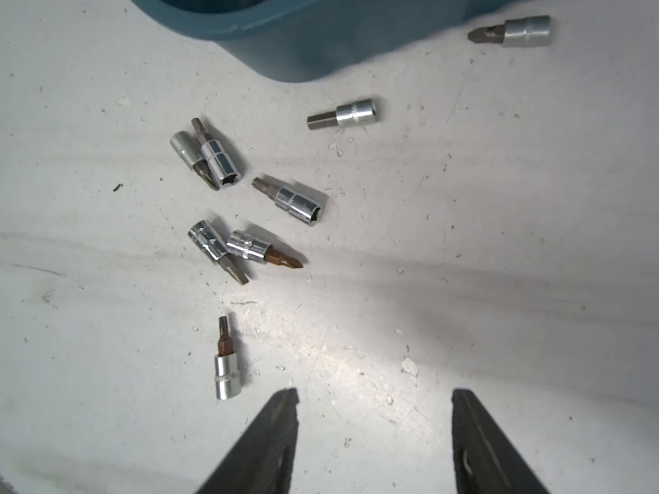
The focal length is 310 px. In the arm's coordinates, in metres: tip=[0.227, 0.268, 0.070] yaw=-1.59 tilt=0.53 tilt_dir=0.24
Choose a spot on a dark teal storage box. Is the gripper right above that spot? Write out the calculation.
Dark teal storage box: at (302, 10)
Spot straight below the gripper: (394, 347)
Offset right in the picture ≈ -0.022 m
Offset up in the picture ≈ 0.111 m
Picture right, in the arm's axes = (cos(yaw), sin(yaw)) = (cos(-1.59), sin(-1.59)) = (-0.019, -1.000)
Picture up, in the arm's axes = (-sin(yaw), cos(yaw)) = (1.000, -0.019)
Move = offset right × picture right + offset up × picture up = -0.022 × (-0.019, -1.000) + 0.111 × (1.000, -0.019) = (0.111, 0.020) m
New position = tip + move = (0.227, 0.268) + (0.111, 0.020) = (0.338, 0.288) m
Length of the move = √(0.111² + 0.020²) = 0.113 m
Lined up (within 0.02 m)? 0.113 ≥ 0.02, so no
